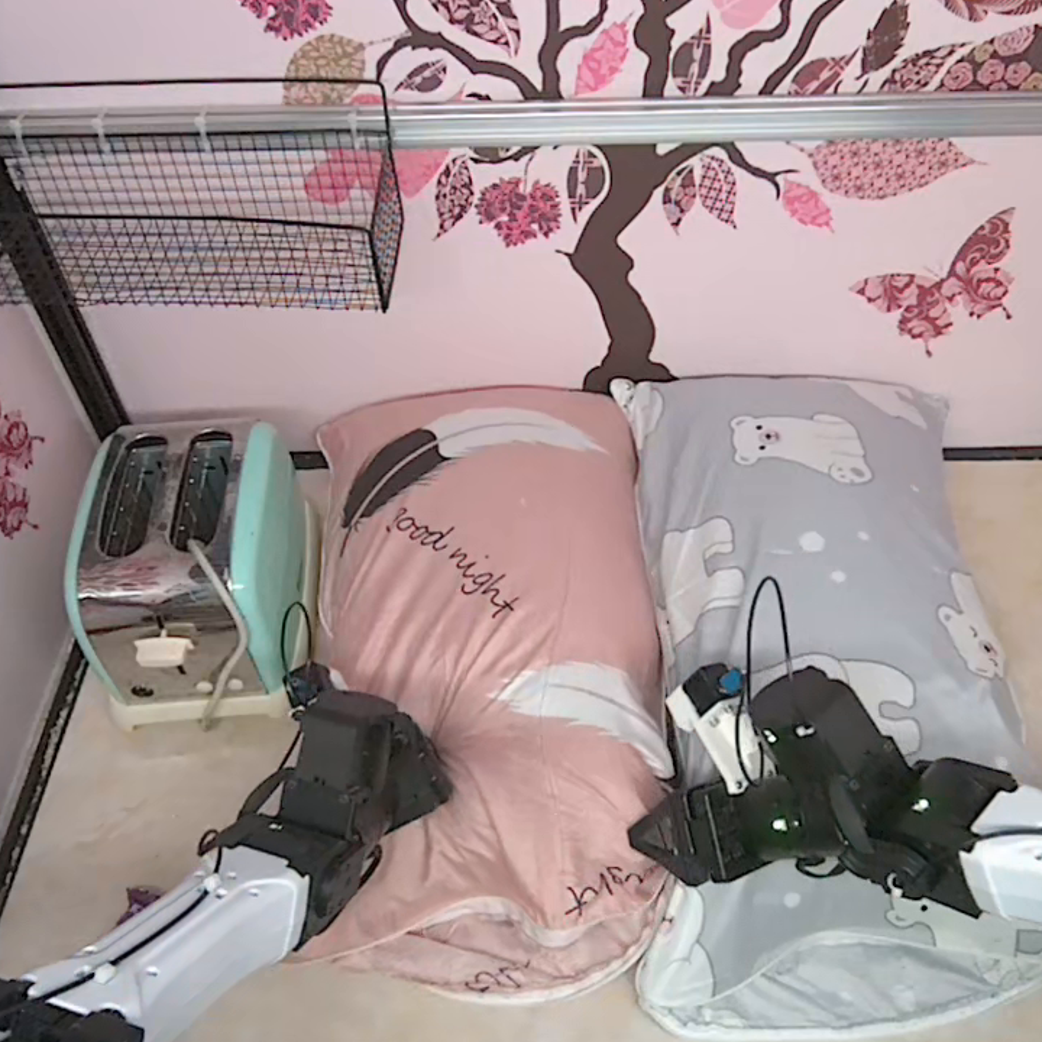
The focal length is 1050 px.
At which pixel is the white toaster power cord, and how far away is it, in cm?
(230, 669), 94.0 cm
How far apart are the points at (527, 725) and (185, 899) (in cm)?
33.9
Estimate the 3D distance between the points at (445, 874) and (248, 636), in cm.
27.1
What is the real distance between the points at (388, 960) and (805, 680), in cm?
42.2
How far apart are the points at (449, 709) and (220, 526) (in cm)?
26.1
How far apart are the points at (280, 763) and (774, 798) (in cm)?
33.9
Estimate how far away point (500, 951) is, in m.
0.873
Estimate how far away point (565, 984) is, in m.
0.834
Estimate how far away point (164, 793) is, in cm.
98.0
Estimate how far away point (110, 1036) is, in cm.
43.7
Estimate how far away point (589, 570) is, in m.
0.951
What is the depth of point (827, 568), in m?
0.922
